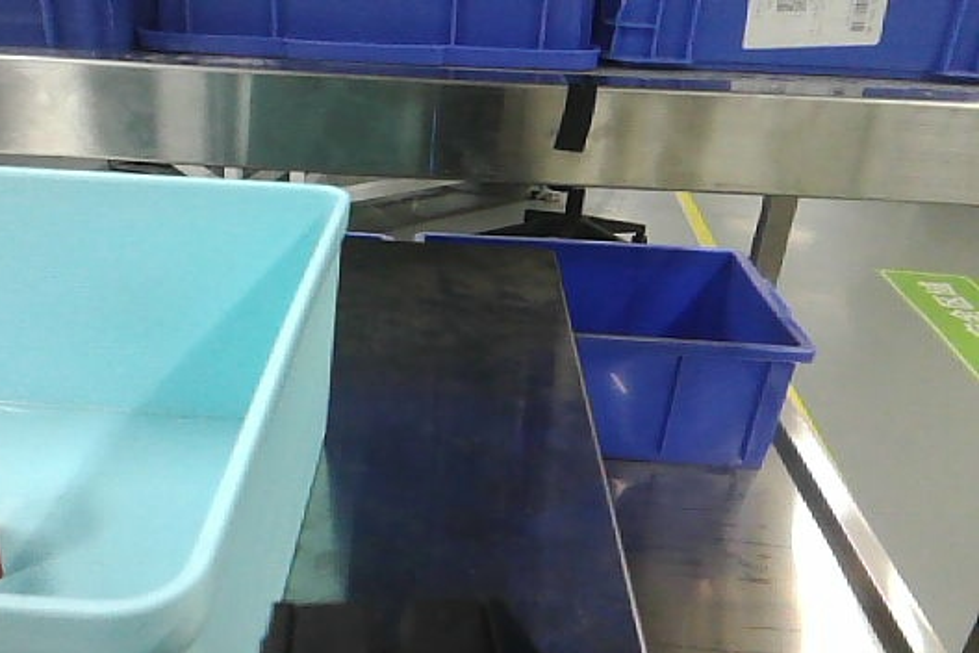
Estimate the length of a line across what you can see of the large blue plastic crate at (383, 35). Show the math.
Actual span ≈ 34.5 cm
Edge pixels: (141, 35), (590, 35)
Apparent span = 590 - 141 = 449 px
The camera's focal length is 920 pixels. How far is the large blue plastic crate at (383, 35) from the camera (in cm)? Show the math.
Depth = focal length * actual span / apparent span = 920 * 34.5 / 449 = 70.7 cm
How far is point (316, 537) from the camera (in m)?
0.336
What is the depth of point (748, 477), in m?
1.189
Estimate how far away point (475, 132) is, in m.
0.561
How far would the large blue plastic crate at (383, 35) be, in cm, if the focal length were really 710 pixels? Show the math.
Depth = focal length * actual span / apparent span = 710 * 34.5 / 449 = 54.6 cm
